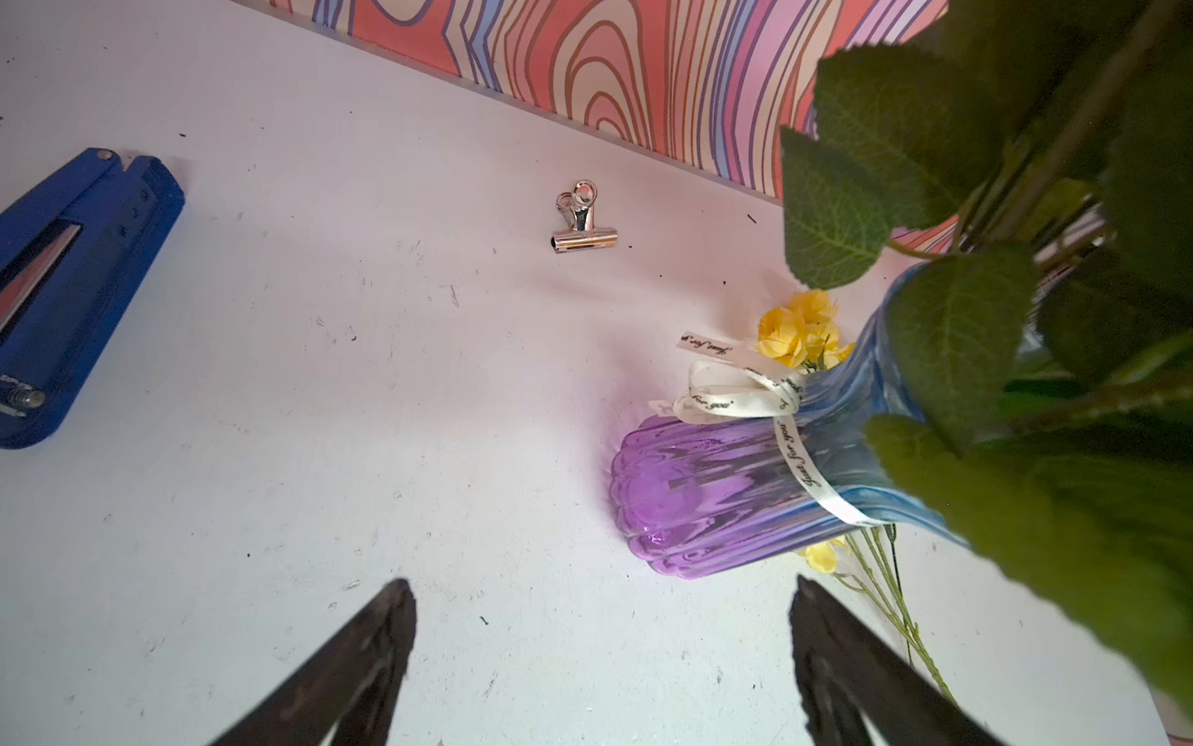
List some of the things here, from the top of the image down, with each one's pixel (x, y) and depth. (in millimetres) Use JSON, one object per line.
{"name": "silver metal binder clip", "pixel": [576, 206], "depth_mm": 374}
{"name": "yellow artificial flower", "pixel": [782, 332], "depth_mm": 378}
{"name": "white ribbon", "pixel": [735, 383], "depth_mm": 174}
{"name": "yellow artificial flower", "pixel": [822, 557], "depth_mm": 343}

